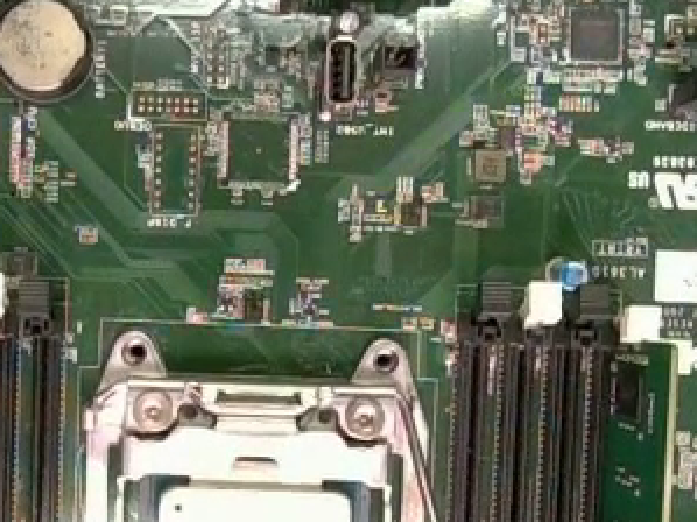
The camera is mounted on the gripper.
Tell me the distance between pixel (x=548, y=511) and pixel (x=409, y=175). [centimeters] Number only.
8.2
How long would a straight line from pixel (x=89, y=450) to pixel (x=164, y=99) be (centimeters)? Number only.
8.1
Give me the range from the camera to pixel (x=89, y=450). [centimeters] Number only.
20.0
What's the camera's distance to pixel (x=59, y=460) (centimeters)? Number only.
20.0
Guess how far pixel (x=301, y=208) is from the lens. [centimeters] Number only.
21.0
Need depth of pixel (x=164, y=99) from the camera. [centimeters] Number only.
20.7
